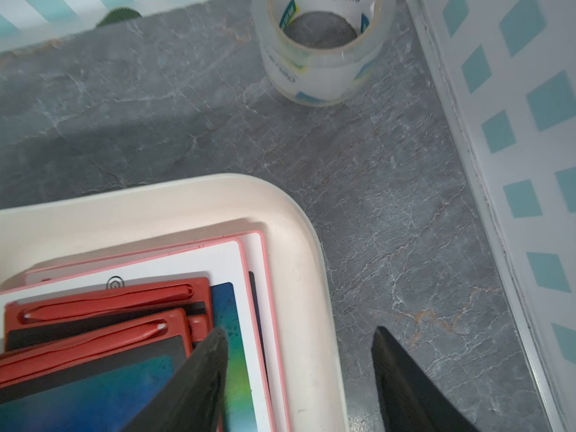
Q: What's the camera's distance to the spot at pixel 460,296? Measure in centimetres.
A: 19.0 centimetres
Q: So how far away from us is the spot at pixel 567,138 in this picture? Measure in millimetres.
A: 158 millimetres
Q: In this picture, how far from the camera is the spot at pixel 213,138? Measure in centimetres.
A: 21.2 centimetres
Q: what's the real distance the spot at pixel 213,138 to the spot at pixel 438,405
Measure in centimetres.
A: 21.2 centimetres
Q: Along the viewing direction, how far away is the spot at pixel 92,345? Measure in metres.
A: 0.168 metres
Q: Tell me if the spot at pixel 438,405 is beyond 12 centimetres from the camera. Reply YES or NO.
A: NO
